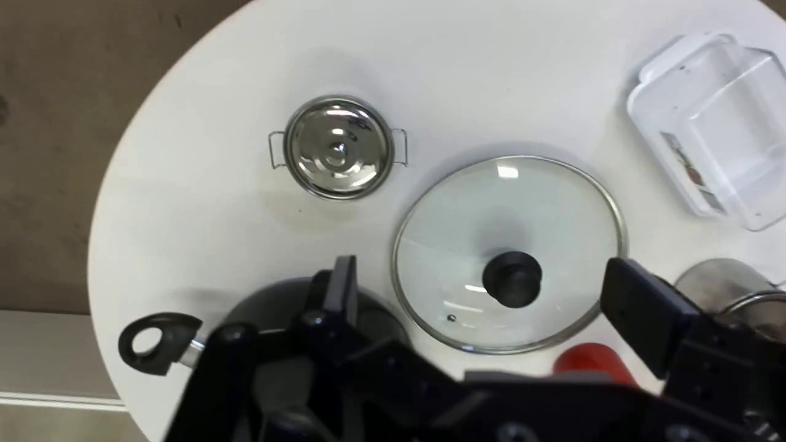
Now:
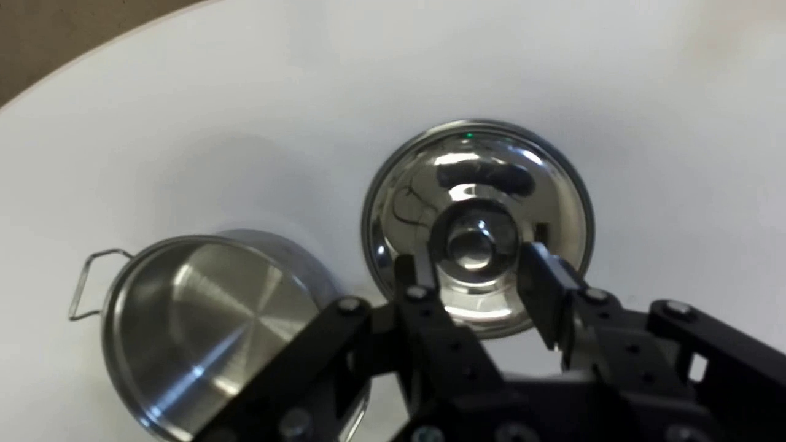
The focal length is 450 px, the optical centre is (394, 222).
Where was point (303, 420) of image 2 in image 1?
on the gripper
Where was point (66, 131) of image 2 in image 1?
[231, 64]
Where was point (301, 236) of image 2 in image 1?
[364, 95]
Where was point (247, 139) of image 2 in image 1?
[329, 51]
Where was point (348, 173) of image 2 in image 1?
[382, 59]
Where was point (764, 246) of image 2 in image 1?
[566, 57]
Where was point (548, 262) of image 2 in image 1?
on the gripper
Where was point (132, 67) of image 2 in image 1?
[263, 24]
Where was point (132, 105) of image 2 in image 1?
[266, 44]
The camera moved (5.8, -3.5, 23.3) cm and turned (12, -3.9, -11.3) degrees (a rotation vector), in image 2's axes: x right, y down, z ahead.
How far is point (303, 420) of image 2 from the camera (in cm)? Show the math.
Match in image 1: it moves with the camera, so can't triangulate
Depth by eye: about 8.4 cm
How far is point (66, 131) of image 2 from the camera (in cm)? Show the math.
Match in image 1: (231, 64)
Lens distortion: small
Without the rotation = (231, 64) rotated by (-12, 3.9, 11.3) degrees = (295, 142)
Disparity in x = 295 - 66 = 229 px
Pixels from centre = 295 - 394 = -99 px
Depth = (focal length * move right - pixels from centre * move ahead) / disparity = (450 * 5.8 - (-99) * 23.3) / 229 = (2610 - (-2306.7)) / 229 = 4916.7 / 229 = 21.5 cm
